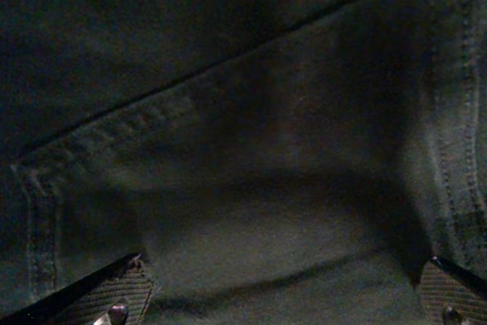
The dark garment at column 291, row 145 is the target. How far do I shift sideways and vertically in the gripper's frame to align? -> right by 2 millimeters, up by 33 millimeters
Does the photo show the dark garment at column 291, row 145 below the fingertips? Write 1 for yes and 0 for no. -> 0
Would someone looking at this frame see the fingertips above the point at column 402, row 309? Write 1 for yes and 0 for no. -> 1
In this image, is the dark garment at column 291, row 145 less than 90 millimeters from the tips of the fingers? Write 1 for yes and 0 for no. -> 1
